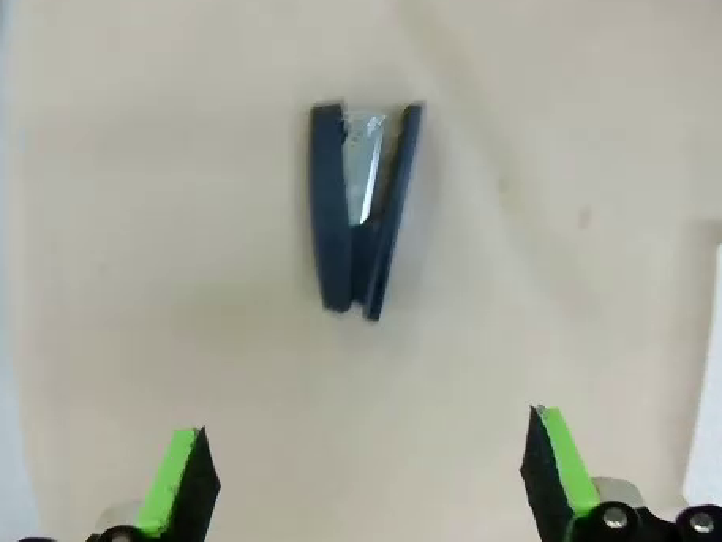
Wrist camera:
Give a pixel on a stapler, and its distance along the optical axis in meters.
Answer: (362, 207), 0.31 metres
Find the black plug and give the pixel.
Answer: not in view
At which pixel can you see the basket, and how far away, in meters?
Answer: basket not visible
